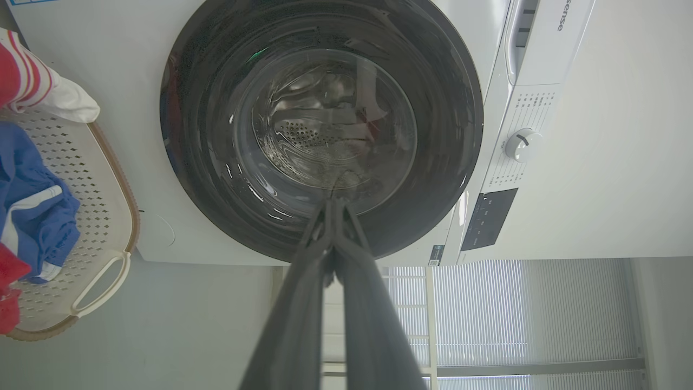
Q: What's the distance to the spot at 524,316 from the camera position?
1. 1.252 metres 2. 1.765 metres
A: 2. 1.765 metres
Q: Can you estimate how far the spot at 113,205 is from the spot at 360,86?
1. 0.325 metres 2. 0.466 metres
A: 2. 0.466 metres
Q: Tell me how far into the scene the spot at 305,153 sits, measured from the camera.
1. 0.358 metres 2. 0.513 metres
A: 2. 0.513 metres
